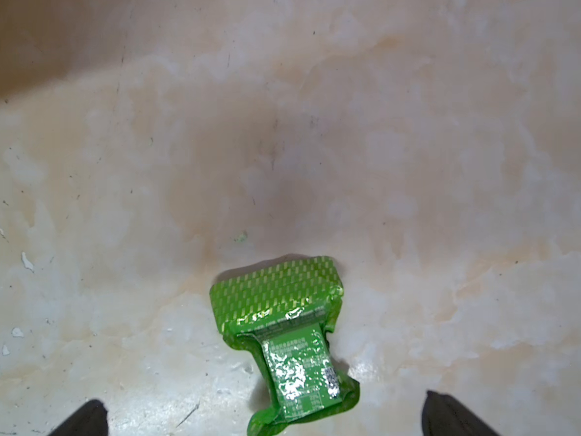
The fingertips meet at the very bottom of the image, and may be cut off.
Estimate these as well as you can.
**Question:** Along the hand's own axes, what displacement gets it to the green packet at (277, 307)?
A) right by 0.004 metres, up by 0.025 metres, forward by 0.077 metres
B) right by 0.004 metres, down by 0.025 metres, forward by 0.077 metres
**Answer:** B

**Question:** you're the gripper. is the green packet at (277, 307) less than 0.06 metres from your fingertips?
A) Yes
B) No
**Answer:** B

